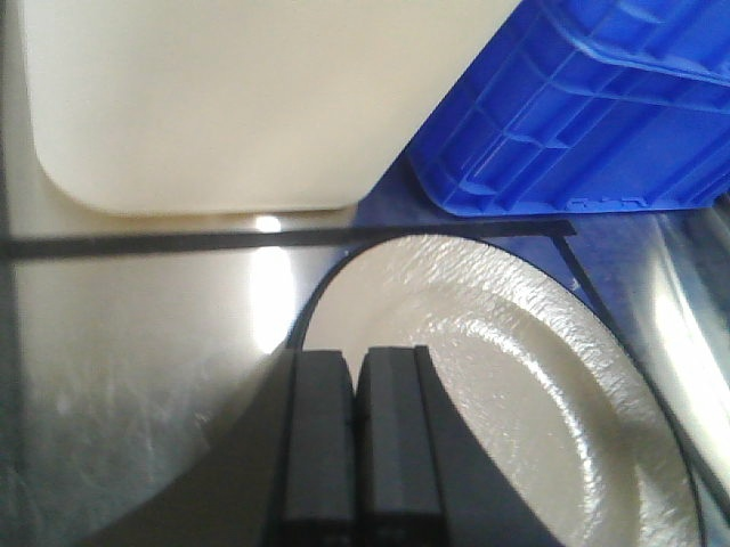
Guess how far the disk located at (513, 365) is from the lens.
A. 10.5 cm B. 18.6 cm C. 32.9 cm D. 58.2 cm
C.
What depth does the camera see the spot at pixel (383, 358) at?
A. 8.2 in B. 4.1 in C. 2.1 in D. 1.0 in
B.
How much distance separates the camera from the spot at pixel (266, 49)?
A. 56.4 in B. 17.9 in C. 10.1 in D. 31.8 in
C.
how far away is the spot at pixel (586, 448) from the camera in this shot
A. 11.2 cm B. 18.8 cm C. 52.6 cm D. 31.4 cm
D.
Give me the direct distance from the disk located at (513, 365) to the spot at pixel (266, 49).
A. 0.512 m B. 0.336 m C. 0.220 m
C.
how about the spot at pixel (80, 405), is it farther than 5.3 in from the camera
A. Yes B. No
A.
